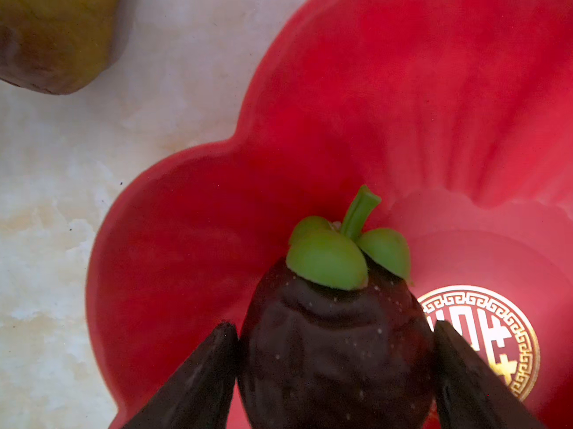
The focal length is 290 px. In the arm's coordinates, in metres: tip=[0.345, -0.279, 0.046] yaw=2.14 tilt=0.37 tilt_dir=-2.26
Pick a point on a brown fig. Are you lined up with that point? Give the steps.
Brown fig: at (18, 8)
Going straight down, the gripper lands at: (328, 341)
Gap right in the picture ≈ -0.089 m
Gap up in the picture ≈ 0.097 m
Picture right, in the arm's axes = (cos(yaw), sin(yaw)) = (cos(2.14), sin(2.14)) = (-0.539, 0.842)
Picture up, in the arm's axes = (-sin(yaw), cos(yaw)) = (-0.842, -0.539)
Move = gap right × picture right + gap up × picture up = -0.089 × (-0.539, 0.842) + 0.097 × (-0.842, -0.539) = (-0.034, -0.127) m
New position = tip + move = (0.345, -0.279) + (-0.034, -0.127) = (0.311, -0.406) m
Length of the move = √((-0.034)² + (-0.127)²) = 0.131 m
Lined up (within 0.02 m)? 0.131 ≥ 0.02, so no
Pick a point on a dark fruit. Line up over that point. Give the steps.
Dark fruit: at (336, 381)
Going straight down, the gripper lands at: (328, 341)
Gap right in the picture ≈ 0.005 m
Gap up in the picture ≈ 0.006 m, after correcting for the viewing angle (in raw pixels, the point is below the landing spot)
Picture right, in the arm's axes = (cos(yaw), sin(yaw)) = (cos(2.14), sin(2.14)) = (-0.539, 0.842)
Picture up, in the arm's axes = (-sin(yaw), cos(yaw)) = (-0.842, -0.539)
Move = gap right × picture right + gap up × picture up = 0.005 × (-0.539, 0.842) + 0.006 × (-0.842, -0.539) = (-0.008, 0.001) m
New position = tip + move = (0.345, -0.279) + (-0.008, 0.001) = (0.337, -0.278) m
Length of the move = √((-0.008)² + 0.001²) = 0.008 m
Lined up before the move (within 0.02 m)? 0.008 < 0.02, so yes
